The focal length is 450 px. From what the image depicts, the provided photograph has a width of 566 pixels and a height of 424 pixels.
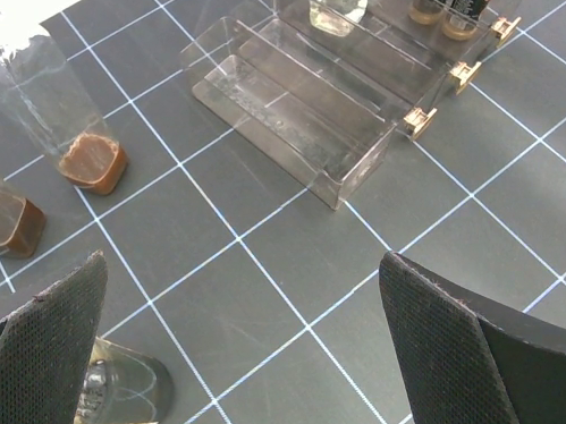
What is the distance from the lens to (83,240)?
1.444ft

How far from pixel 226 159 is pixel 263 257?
0.388 feet

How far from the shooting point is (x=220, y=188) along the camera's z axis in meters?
0.46

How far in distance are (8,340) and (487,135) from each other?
1.636 ft

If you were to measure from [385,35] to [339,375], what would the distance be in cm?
39.5

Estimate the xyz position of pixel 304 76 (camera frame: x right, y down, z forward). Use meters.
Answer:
(0.022, -0.140, 0.461)

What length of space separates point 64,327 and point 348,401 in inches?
12.69

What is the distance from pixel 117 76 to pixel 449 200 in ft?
1.32

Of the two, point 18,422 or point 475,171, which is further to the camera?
point 475,171

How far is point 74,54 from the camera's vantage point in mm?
537

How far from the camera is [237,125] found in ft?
1.55

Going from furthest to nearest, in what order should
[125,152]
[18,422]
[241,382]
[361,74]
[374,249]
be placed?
[361,74], [125,152], [374,249], [241,382], [18,422]

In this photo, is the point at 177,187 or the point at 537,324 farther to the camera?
the point at 177,187

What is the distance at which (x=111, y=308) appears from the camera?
1.355ft

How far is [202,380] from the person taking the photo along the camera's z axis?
388 millimetres

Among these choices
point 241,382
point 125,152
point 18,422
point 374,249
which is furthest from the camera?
point 125,152

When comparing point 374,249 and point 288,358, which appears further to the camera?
point 374,249

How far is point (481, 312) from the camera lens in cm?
9.7

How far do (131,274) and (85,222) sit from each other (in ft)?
0.26

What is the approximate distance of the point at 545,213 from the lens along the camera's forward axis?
0.45 metres

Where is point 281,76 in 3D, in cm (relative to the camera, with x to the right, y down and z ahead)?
(-0.2, -15.1, 49.6)

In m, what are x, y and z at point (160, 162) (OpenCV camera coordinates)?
(-0.133, -0.054, 0.476)

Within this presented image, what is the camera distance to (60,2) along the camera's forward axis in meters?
0.57
